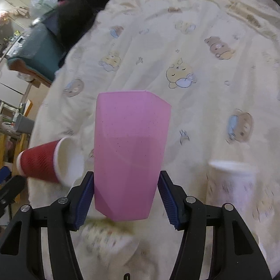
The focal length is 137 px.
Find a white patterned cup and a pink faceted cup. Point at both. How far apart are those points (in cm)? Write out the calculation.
White patterned cup: pixel (231, 185), depth ≈ 10.1 cm
Pink faceted cup: pixel (130, 156), depth ≈ 9.0 cm
Gap across the image ≈ 10.9 cm
Depth gap = 10.1 − 9.0 = 1.1 cm
Straight-line distance = √(gap across the image² + depth gap²) = √(10.9² + 1.1²) = 11.0 cm
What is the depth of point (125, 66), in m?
0.266
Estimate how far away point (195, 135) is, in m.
0.180
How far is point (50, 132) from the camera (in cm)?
26.7
